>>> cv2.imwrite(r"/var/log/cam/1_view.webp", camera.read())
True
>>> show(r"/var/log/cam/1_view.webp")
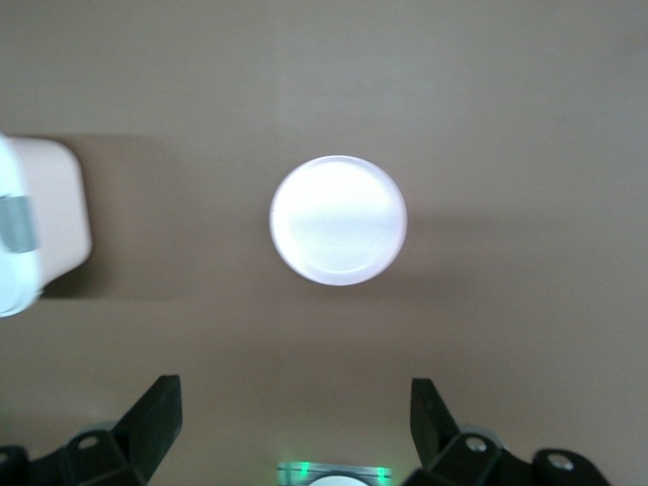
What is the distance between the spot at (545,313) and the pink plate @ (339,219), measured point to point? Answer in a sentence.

The distance of the spot at (545,313) from the pink plate @ (339,219) is about 32.9 centimetres.

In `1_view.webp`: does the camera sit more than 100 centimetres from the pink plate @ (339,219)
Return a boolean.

False

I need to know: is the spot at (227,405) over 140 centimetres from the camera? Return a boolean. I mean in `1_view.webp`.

False

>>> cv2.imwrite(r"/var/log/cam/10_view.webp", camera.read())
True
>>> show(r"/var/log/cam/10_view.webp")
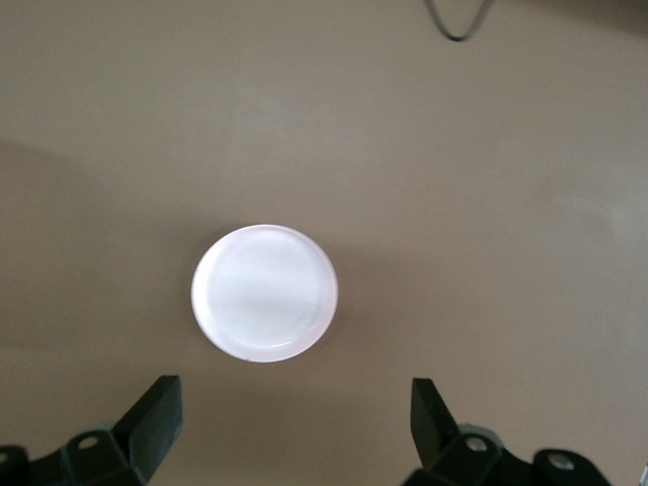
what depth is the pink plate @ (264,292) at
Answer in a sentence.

The distance between the lens and the pink plate @ (264,292) is 52.3 centimetres.

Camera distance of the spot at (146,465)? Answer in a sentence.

Relative to the camera, the spot at (146,465) sits at a depth of 12.1 centimetres.

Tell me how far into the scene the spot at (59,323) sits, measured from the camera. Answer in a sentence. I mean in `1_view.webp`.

The estimated depth of the spot at (59,323) from the camera is 65.7 centimetres.

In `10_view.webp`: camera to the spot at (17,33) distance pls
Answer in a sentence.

From where the picture was taken, the spot at (17,33) is about 44.6 centimetres away.

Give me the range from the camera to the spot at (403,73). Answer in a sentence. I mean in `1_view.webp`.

The camera is separated from the spot at (403,73) by 50.7 centimetres.

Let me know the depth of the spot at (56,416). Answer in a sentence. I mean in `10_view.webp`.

The spot at (56,416) appears at a camera distance of 52.4 centimetres.

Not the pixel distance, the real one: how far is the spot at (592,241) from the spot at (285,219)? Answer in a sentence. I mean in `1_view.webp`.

The Euclidean distance from the spot at (592,241) to the spot at (285,219) measures 42.9 centimetres.

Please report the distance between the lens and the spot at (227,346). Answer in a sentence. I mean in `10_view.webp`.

Along the camera's viewing axis, the spot at (227,346) is 51.8 centimetres out.

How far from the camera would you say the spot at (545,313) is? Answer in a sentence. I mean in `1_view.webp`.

The spot at (545,313) has a depth from the camera of 56.6 centimetres.

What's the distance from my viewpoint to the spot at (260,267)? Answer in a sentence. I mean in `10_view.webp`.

From the look of it, the spot at (260,267) is 51.7 centimetres from the camera.

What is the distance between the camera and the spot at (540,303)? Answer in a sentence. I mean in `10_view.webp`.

Looking through the camera, the spot at (540,303) is about 56.7 centimetres away.

